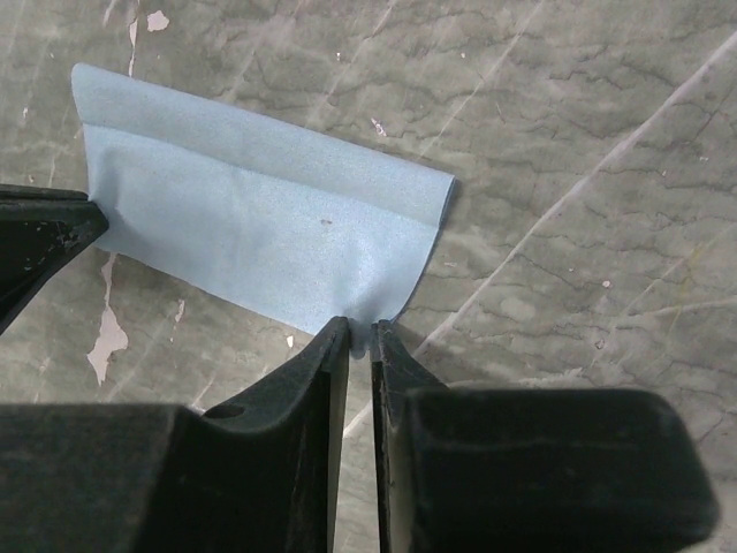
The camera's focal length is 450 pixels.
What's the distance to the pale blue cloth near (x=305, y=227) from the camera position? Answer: 5.9in.
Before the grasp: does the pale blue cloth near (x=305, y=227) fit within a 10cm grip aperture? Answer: Yes.
